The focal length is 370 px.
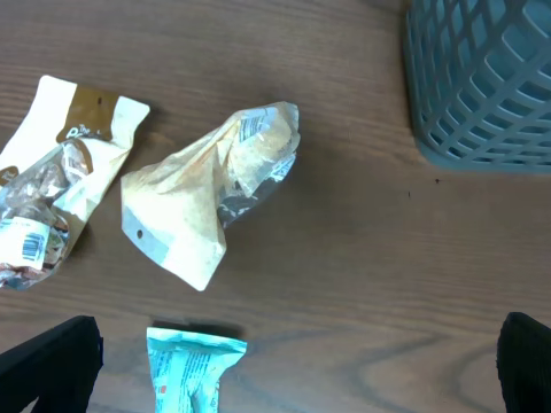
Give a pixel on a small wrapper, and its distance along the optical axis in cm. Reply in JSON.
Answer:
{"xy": [194, 367], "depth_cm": 28.7}

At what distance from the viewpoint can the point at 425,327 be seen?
357 millimetres

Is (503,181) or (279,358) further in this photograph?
(503,181)

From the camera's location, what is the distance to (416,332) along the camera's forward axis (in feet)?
1.162

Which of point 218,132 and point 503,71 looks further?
point 218,132

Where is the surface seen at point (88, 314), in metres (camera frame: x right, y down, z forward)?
(-0.168, 0.098, 0.334)

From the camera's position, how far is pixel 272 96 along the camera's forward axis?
424 millimetres

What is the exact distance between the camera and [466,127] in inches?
12.61

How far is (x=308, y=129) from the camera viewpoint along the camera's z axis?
16.33 inches

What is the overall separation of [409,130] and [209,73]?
0.238 metres

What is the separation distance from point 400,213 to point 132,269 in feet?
0.898

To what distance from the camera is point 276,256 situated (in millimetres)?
366

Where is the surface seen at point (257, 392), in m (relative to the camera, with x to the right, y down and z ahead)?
(-0.016, 0.164, 0.326)

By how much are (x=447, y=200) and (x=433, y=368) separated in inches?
6.80

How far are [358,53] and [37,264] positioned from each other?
0.407 meters

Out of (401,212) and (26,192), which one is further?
(401,212)

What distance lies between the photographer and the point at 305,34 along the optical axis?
1.501ft

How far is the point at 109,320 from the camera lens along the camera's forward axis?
33.4 centimetres
